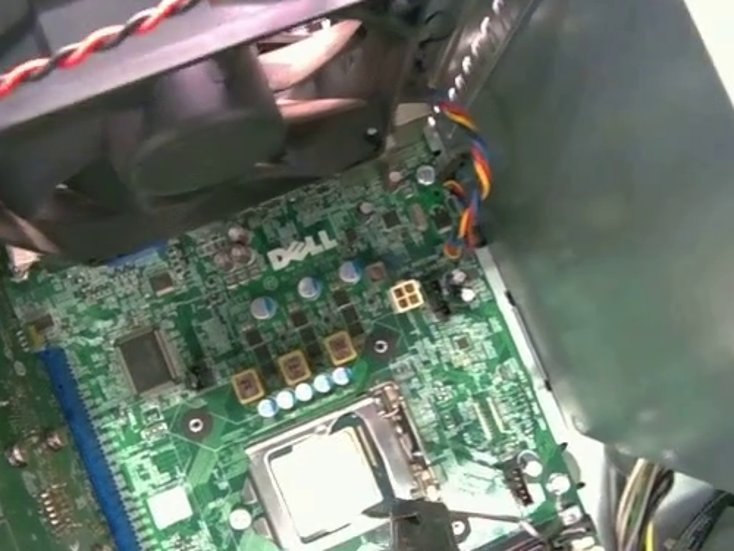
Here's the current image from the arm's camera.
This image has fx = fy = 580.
Along the viewing direction, how far away is the spot at pixel 178,463? (in millimeters) Roughly is fine.
217 millimeters
is the spot at pixel 486,47 behind the spot at pixel 388,94 depth-wise
yes
What is the depth value of the spot at pixel 329,287? (in millimeters) Roughly is fine.
227 millimeters
Say the depth of the spot at pixel 124,88. (in millimeters) Roughly is fine.
88 millimeters
